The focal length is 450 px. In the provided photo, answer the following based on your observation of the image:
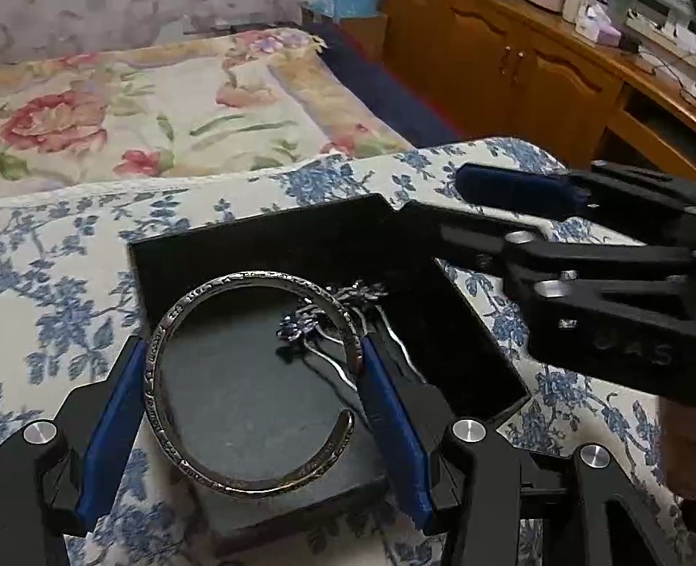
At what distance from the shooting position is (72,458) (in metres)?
0.067

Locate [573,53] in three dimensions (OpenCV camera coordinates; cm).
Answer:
(71.4, -64.2, 110.8)

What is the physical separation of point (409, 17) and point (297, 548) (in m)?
1.841

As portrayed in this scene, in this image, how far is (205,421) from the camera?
0.182 meters

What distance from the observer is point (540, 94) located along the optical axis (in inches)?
49.41

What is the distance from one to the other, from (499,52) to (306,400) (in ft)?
4.877

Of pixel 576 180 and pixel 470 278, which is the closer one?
pixel 576 180

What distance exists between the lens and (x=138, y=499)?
0.522 feet

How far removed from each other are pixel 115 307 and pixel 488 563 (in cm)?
21.9

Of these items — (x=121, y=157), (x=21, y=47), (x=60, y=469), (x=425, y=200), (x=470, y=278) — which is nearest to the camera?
(x=60, y=469)

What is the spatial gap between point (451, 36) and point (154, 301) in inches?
63.73

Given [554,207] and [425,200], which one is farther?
[425,200]

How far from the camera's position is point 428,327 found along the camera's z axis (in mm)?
214

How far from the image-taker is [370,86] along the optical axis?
3.535 feet

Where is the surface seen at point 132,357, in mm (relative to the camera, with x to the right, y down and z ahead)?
(-52, 20, 101)

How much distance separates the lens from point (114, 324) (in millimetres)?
210

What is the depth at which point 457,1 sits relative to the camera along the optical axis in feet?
4.484
